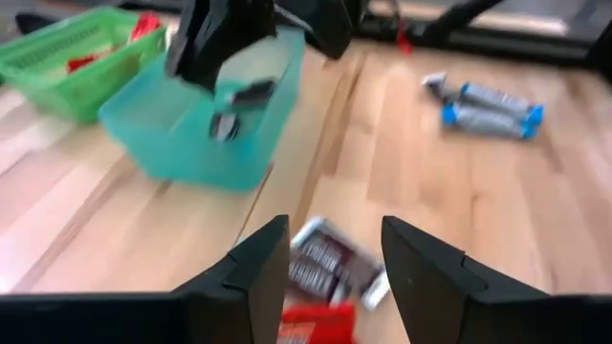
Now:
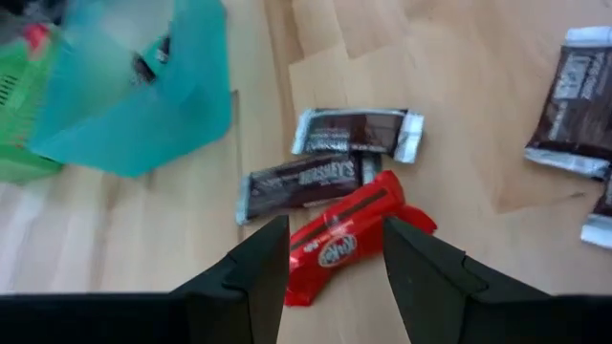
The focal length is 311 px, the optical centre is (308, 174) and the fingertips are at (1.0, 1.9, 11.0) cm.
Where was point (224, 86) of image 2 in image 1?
[267, 155]
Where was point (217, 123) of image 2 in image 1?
[248, 179]
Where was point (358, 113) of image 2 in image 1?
[350, 248]
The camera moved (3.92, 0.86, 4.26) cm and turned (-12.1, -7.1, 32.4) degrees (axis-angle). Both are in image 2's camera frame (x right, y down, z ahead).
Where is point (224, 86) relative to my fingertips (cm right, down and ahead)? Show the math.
Same point in image 1: (267, 155)
Lens distortion: small
Without the rotation = (267, 155) rotated by (12.1, 7.1, -32.4) degrees = (281, 106)
Parallax in x = 281 - 224 = 57 px
Pixels from centre = 281 - 308 = -27 px
Depth = (focal length × move right - pixels from centre × move ahead) / parallax = (311 × 3.92 - (-27) × 4.26) / 57 = (1219.12 - (-115.02)) / 57 = 1334.14 / 57 = 23.4 cm
Right of the camera = (x - centre x) × depth / focal length = (224 - 308) × 23.4 / 311 = -6.3 cm
Down from the camera = (y - centre y) × depth / focal length = (86 - 174) × 23.4 / 311 = -6.6 cm
From the fingertips = (right, down, depth) - fingertips = (-6.3, -6.6, 23.4) - (1.0, 1.9, 11.0) = (-7.3, -8.5, 12.4) cm
Between the fingers? no
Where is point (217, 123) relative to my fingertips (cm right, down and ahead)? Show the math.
Same point in image 1: (248, 179)
Lens distortion: small
Without the rotation = (248, 179) rotated by (12.1, 7.1, -32.4) degrees = (279, 137)
Parallax in x = 279 - 217 = 62 px
Pixels from centre = 279 - 308 = -29 px
Depth = (focal length × move right - pixels from centre × move ahead) / parallax = (311 × 3.92 - (-29) × 4.26) / 62 = (1219.12 - (-123.54)) / 62 = 1342.66 / 62 = 21.7 cm
Right of the camera = (x - centre x) × depth / focal length = (217 - 308) × 21.7 / 311 = -6.3 cm
Down from the camera = (y - centre y) × depth / focal length = (123 - 174) × 21.7 / 311 = -3.6 cm
From the fingertips = (right, down, depth) - fingertips = (-6.3, -3.6, 21.7) - (1.0, 1.9, 11.0) = (-7.3, -5.5, 10.7) cm
Between the fingers? no
